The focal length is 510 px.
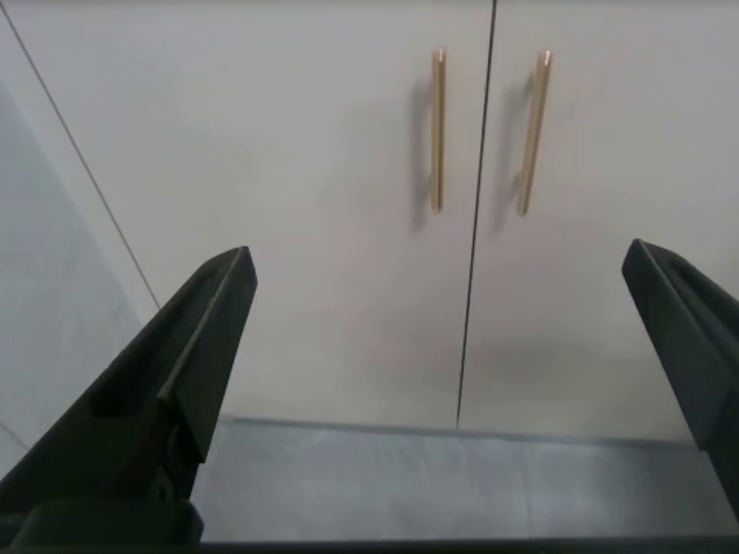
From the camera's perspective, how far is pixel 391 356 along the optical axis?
0.653 meters

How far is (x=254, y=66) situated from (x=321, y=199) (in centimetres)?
13.1

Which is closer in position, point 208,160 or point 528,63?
point 528,63

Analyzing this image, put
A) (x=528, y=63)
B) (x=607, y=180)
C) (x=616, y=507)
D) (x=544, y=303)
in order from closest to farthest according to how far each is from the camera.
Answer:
(x=528, y=63)
(x=607, y=180)
(x=544, y=303)
(x=616, y=507)

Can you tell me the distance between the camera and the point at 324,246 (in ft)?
1.745

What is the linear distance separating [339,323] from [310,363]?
98 mm

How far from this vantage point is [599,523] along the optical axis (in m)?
0.750

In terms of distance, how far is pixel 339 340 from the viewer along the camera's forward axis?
64.0 cm

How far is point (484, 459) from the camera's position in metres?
0.846

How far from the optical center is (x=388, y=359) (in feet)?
2.155

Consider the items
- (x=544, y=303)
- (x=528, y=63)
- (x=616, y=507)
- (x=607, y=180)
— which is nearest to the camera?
(x=528, y=63)

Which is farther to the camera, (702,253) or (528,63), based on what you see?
(702,253)

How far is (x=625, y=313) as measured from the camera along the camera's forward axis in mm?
548

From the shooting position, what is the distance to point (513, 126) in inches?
16.28

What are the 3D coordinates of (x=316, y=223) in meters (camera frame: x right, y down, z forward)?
(-0.052, -0.054, 0.511)

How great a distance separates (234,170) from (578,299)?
1.261ft

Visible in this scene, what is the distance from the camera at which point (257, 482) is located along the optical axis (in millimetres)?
852

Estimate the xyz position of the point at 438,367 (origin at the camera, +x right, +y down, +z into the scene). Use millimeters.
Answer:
(92, 119, 660)

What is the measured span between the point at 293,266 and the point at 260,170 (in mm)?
122

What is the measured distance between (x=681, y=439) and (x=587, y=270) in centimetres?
40.4

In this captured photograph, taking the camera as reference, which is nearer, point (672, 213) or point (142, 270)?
point (672, 213)

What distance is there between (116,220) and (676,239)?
569 mm

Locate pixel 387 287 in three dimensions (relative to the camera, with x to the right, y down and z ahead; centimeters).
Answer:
(2.1, 1.1, 56.5)
